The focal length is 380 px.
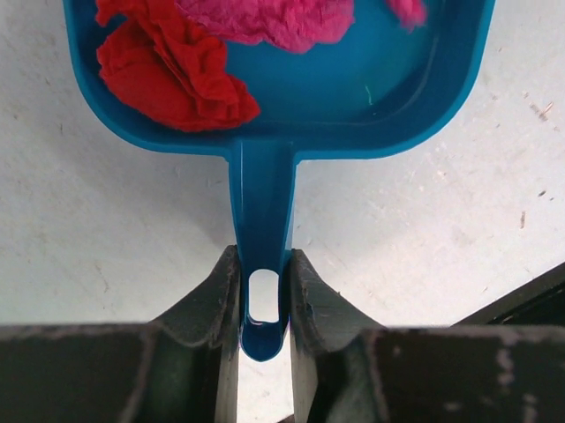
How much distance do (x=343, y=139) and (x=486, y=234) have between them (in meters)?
0.073

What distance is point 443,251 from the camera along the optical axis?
5.99 inches

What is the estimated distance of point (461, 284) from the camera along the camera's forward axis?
0.513 ft

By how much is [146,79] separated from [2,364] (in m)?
0.091

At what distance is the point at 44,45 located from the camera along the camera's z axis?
14.0cm

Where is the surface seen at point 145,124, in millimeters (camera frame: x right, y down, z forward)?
(-43, -27, 119)

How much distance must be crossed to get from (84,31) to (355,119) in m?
0.088

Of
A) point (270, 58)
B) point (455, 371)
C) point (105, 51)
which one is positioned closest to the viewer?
point (455, 371)

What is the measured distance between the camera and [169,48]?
0.103 metres

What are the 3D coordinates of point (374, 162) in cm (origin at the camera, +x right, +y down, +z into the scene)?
(3.4, -1.8, 14.3)

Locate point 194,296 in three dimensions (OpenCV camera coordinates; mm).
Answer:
(-23, 22, 96)

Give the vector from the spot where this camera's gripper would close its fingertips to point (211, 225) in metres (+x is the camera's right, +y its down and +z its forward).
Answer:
(-0.025, -0.013, 0.010)

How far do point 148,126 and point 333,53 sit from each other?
65 millimetres

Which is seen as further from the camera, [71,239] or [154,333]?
[71,239]

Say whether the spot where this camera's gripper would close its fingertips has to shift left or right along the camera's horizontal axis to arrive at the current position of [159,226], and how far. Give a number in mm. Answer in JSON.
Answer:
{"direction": "left", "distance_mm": 49}

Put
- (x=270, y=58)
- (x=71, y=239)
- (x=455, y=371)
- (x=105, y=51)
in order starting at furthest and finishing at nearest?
(x=71, y=239) → (x=270, y=58) → (x=105, y=51) → (x=455, y=371)

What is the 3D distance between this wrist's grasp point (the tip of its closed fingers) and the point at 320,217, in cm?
2.6

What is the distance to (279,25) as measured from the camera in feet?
0.375

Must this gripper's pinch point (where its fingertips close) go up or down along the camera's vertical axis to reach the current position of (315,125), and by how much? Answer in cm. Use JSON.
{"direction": "up", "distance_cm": 4.8}

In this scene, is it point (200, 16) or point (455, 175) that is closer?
point (200, 16)

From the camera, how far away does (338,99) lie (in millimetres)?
131

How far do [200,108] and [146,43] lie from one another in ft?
0.075

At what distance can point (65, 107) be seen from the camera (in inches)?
5.81

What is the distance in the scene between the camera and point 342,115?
0.132 m

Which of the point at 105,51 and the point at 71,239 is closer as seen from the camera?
the point at 105,51

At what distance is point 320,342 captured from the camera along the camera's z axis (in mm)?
65

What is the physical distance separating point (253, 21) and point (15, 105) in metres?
0.106
